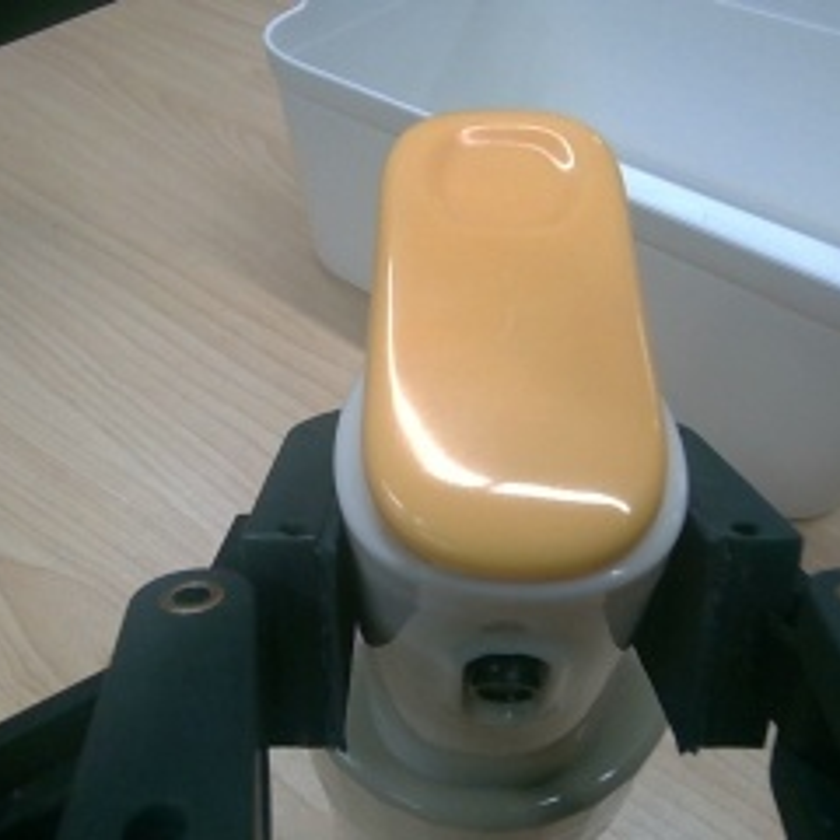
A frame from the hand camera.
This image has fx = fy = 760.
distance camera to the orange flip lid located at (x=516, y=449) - 2.8 inches
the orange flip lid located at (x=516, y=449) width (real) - 1.1 inches
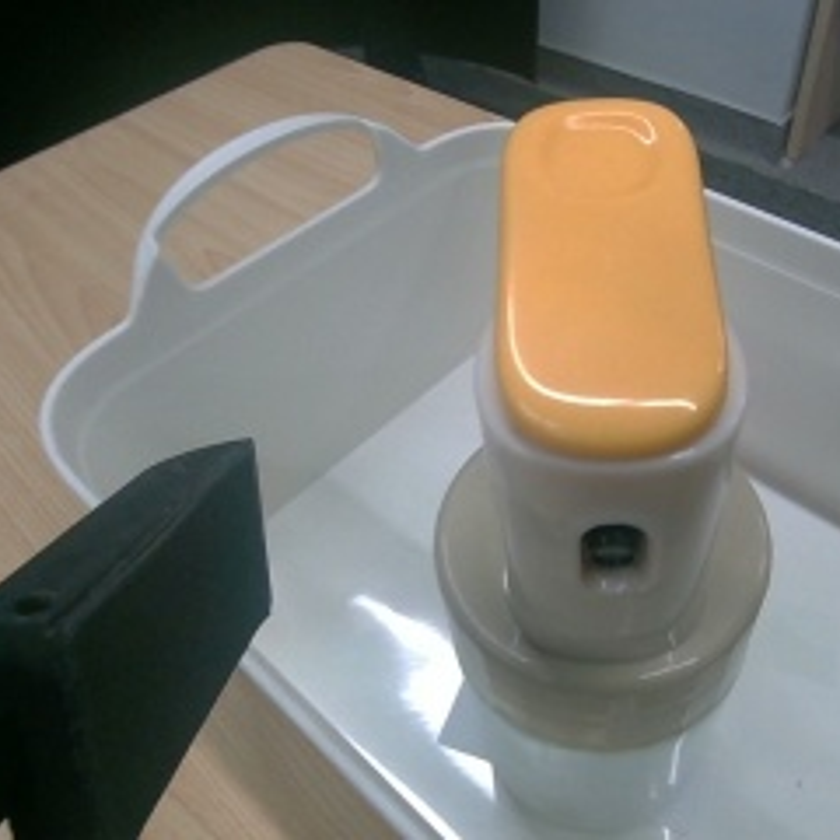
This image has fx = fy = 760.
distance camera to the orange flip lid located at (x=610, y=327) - 3.5 inches
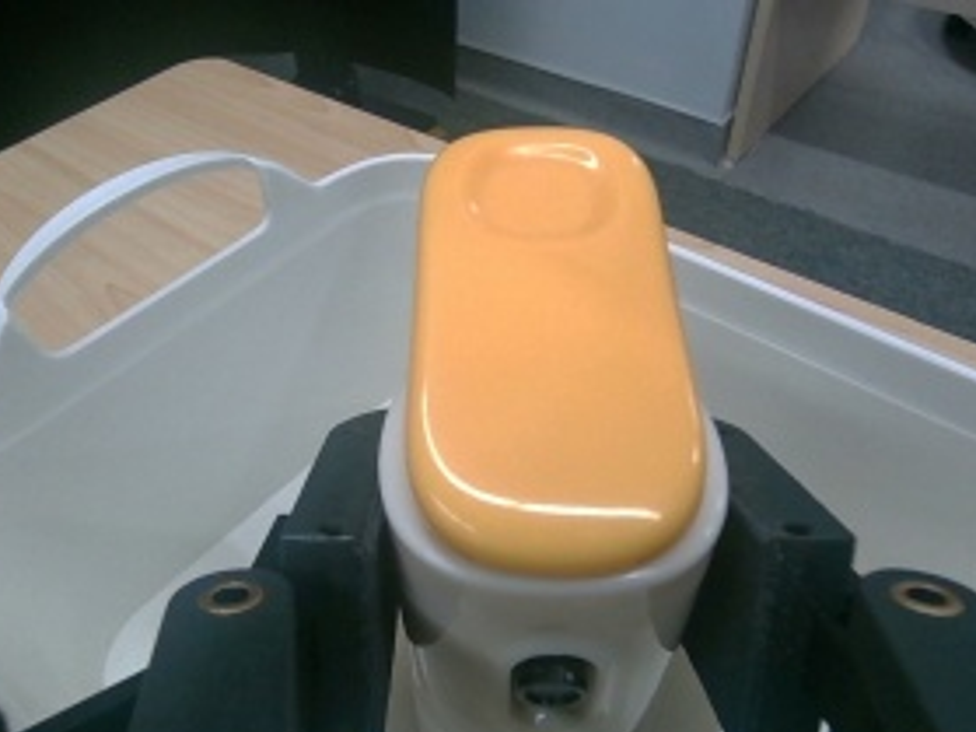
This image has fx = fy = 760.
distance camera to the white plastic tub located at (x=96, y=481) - 7.9 inches
